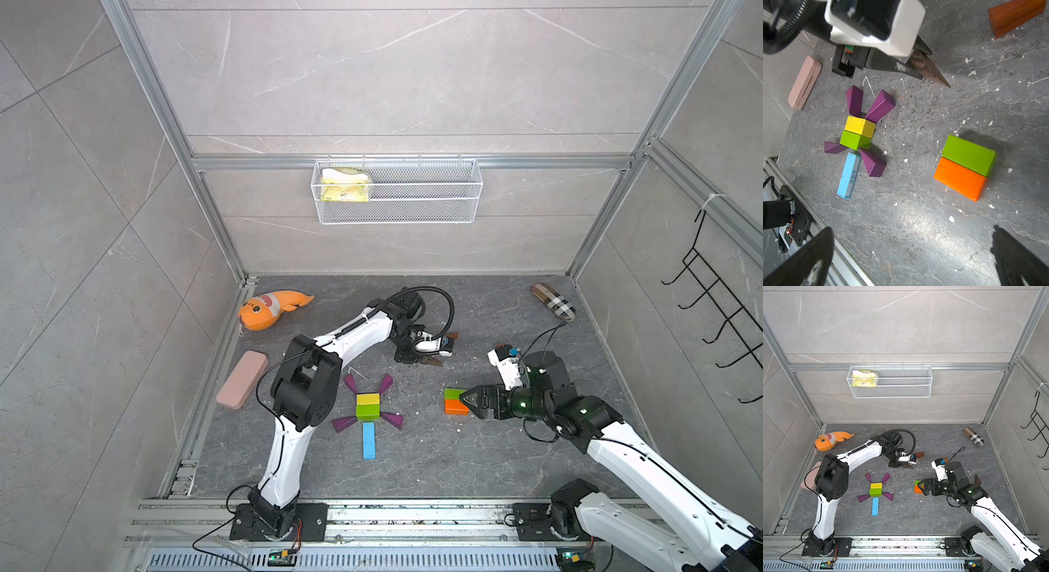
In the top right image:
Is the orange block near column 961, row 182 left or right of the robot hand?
right

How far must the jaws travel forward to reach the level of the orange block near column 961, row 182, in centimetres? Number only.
9.8

